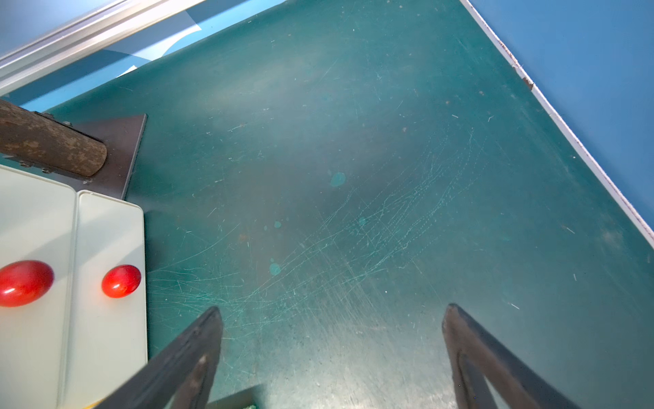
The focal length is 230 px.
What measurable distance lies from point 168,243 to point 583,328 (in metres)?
0.434

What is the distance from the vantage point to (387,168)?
0.270 metres

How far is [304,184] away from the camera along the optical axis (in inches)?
11.17

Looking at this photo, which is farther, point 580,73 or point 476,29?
point 476,29

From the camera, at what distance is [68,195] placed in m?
0.236

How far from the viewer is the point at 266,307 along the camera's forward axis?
0.246 meters

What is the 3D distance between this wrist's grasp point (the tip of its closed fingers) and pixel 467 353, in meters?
0.051

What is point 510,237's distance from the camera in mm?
224

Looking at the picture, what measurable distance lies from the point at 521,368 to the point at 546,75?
0.299 metres

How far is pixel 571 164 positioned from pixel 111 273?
48.9 cm

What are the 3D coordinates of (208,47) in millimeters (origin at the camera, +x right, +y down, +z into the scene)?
(-207, -240, 400)

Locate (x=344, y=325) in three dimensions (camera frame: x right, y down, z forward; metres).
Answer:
(0.018, 0.121, 0.227)

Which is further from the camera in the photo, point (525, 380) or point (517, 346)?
point (517, 346)

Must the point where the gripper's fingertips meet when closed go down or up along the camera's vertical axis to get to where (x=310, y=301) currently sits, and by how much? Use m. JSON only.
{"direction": "down", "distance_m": 0.053}

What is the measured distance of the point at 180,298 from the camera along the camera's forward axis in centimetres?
26.8

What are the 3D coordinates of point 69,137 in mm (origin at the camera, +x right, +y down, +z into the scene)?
(-361, -74, 319)

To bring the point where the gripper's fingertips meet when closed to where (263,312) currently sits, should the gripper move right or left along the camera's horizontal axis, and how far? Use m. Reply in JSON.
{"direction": "left", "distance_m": 0.069}

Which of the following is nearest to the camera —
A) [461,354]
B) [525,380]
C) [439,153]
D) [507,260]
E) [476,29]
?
[525,380]

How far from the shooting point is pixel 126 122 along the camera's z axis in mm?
379

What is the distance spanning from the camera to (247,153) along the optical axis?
31.5cm

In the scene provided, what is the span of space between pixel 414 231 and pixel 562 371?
15.1 cm

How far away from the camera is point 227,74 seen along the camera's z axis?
37.1 cm

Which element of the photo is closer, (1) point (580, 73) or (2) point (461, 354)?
(2) point (461, 354)

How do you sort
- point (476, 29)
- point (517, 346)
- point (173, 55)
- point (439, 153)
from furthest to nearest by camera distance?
point (173, 55)
point (476, 29)
point (439, 153)
point (517, 346)

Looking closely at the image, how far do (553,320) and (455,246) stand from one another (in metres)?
0.091

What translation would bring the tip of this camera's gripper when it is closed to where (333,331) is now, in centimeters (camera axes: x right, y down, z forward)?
(0.6, 7.6, 13.2)

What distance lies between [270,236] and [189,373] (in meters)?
0.194
